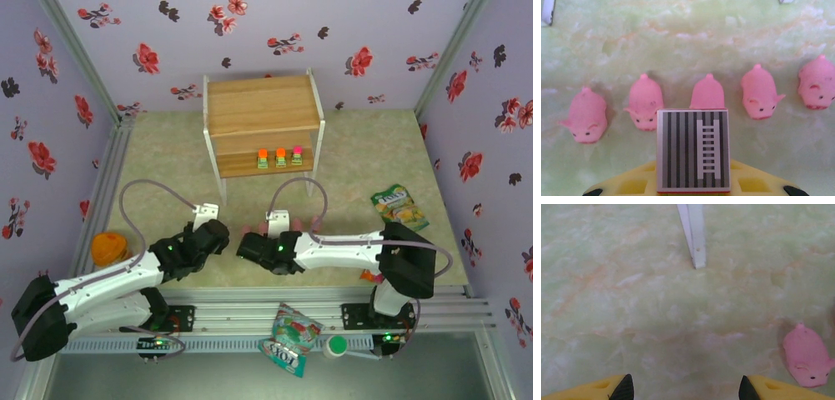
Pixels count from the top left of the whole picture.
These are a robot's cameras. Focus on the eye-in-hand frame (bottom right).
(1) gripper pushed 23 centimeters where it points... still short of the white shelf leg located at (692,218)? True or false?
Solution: false
